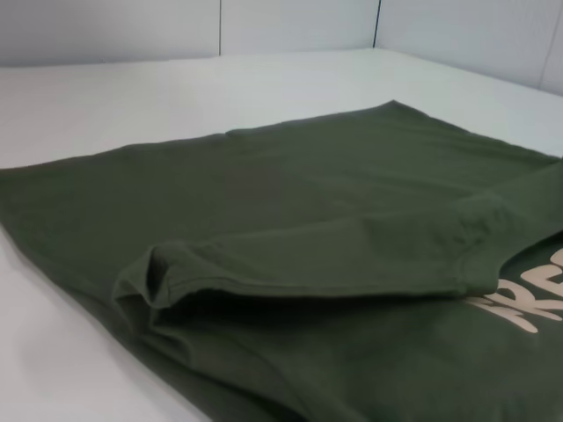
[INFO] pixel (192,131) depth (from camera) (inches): 23.3
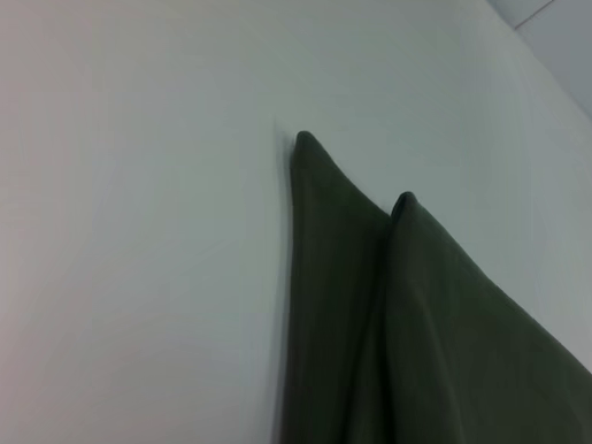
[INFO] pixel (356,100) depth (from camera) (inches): 16.4
